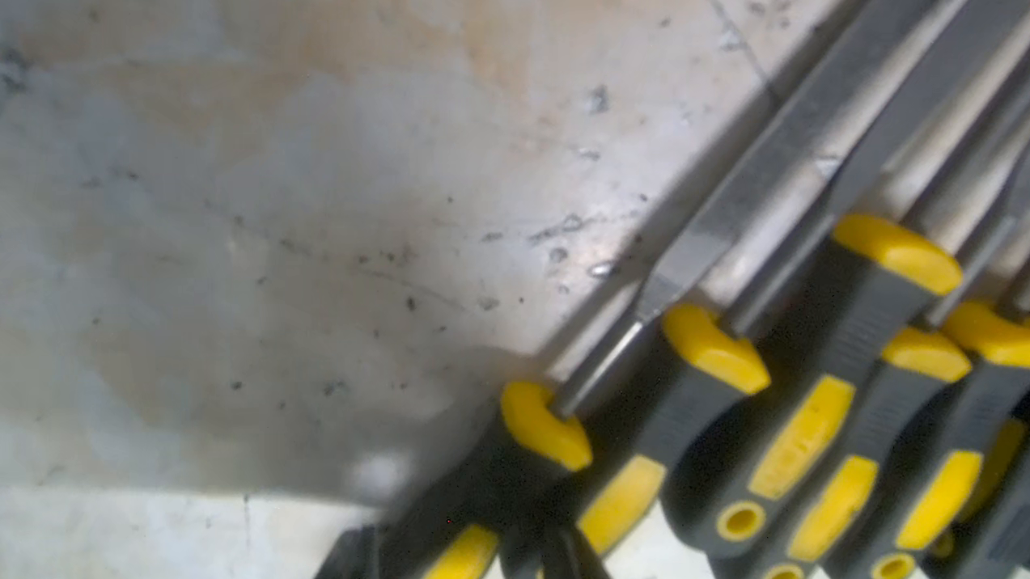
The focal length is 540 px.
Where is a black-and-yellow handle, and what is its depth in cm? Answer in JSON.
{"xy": [883, 271], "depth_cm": 7.8}
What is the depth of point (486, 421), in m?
0.097
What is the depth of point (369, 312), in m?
0.085
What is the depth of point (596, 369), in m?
0.091
